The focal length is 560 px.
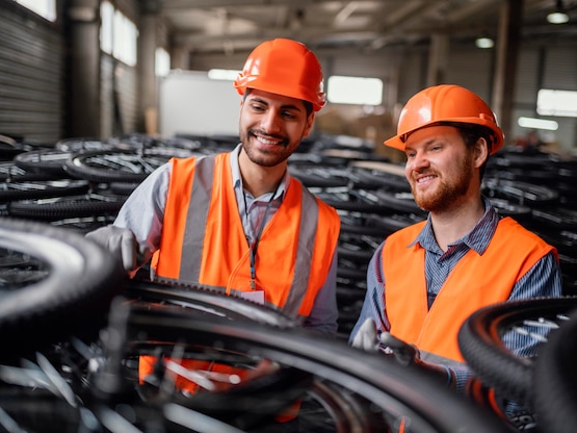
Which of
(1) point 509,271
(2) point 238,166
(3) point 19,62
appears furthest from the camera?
(3) point 19,62

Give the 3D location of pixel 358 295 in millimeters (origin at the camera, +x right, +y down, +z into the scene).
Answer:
(359, 404, 2867)

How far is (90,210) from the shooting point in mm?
2392

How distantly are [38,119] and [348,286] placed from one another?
7315 mm

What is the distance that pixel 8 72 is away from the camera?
7595mm

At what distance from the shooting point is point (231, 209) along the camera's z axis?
2006 mm

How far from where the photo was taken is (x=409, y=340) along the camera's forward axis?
1.85 metres

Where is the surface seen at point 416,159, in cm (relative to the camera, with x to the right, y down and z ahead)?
(46, -21, 201)

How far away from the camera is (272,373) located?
94 centimetres

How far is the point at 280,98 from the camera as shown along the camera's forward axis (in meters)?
2.15

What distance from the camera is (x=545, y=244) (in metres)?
1.79

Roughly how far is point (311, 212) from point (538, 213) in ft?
5.49

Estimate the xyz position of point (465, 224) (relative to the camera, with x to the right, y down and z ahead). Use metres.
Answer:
(0.63, 0.03, 1.97)

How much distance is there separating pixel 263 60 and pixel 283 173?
0.44 m

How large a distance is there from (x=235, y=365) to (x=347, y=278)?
1.57 meters

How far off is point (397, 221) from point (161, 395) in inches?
73.5

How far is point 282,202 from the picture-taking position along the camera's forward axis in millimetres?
2140

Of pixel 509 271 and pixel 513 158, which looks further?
pixel 513 158

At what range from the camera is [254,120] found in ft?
6.98

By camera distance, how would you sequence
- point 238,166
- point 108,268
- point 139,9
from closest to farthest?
point 108,268 < point 238,166 < point 139,9

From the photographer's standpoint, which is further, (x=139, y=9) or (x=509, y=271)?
(x=139, y=9)

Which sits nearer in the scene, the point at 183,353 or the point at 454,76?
the point at 183,353

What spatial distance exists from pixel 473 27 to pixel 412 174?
16257 millimetres
